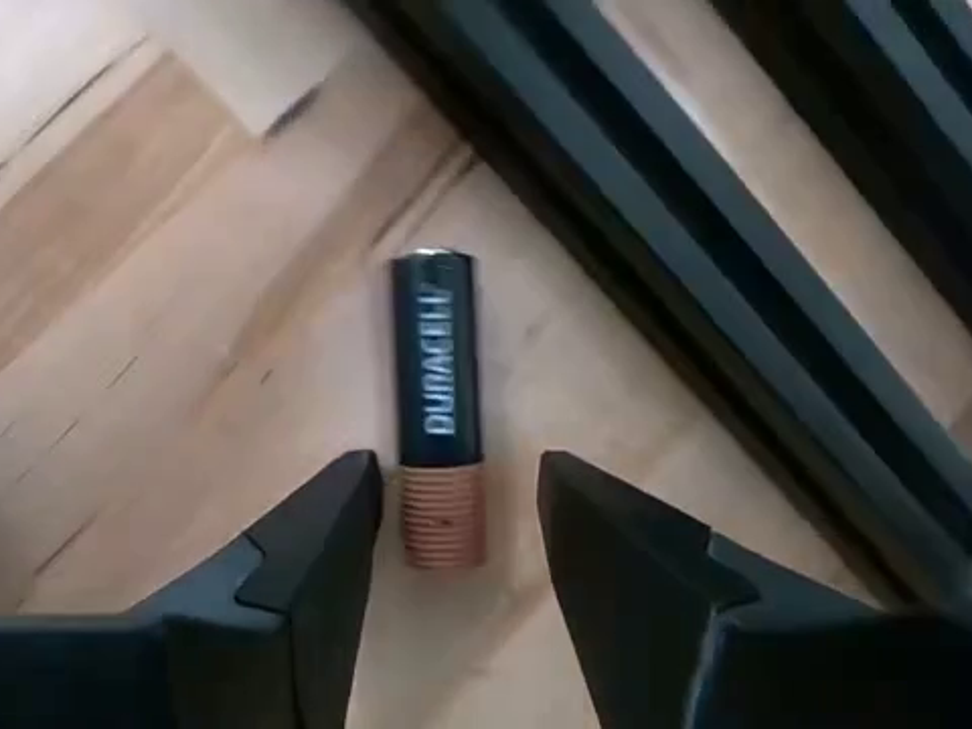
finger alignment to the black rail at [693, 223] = Right 3.5 cm and up 4.1 cm.
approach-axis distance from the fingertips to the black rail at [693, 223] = 0.6 cm.
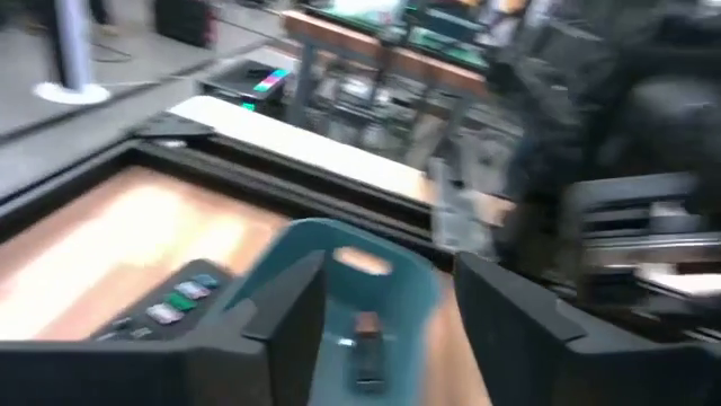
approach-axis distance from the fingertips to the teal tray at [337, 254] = 12.0 cm.
